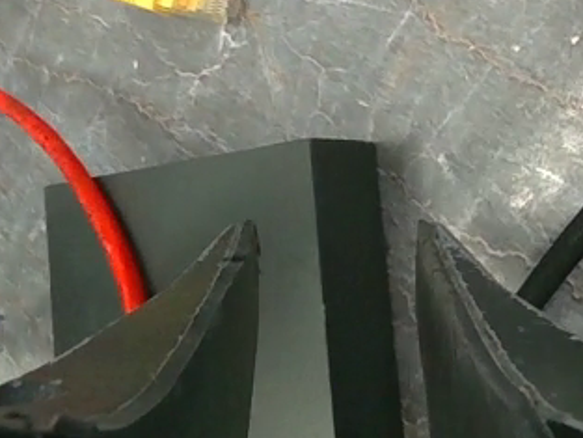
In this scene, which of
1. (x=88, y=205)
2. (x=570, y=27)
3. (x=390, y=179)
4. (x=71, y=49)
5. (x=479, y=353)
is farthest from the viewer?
(x=71, y=49)

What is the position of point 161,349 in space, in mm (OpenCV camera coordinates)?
(-14, 14, 89)

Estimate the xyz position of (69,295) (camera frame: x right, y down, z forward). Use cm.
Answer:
(-6.1, 2.1, 22.9)

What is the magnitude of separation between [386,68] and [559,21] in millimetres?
44

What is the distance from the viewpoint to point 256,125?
0.216m

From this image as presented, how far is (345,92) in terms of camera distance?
7.73 inches

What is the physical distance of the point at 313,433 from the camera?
6.87 inches

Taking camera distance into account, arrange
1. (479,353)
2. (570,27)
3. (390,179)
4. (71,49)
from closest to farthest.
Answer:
(479,353) < (570,27) < (390,179) < (71,49)

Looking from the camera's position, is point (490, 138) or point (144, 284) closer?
point (490, 138)

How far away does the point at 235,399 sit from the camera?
0.367 ft

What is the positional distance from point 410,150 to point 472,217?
2.2 cm

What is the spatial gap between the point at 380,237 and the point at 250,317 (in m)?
0.066

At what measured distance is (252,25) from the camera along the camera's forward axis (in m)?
0.216

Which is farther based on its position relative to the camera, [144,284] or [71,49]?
[71,49]

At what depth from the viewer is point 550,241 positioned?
0.164 meters

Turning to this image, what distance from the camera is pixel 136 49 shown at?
0.247 m

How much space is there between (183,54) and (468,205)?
10.1 centimetres

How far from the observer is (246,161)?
18.4cm

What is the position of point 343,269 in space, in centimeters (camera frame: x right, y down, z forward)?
(1.2, 1.1, 17.7)

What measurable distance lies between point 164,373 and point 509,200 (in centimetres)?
10.7

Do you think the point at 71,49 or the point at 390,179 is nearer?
the point at 390,179

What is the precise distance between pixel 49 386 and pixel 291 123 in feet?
0.453

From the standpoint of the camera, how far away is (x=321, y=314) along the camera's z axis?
6.78 inches
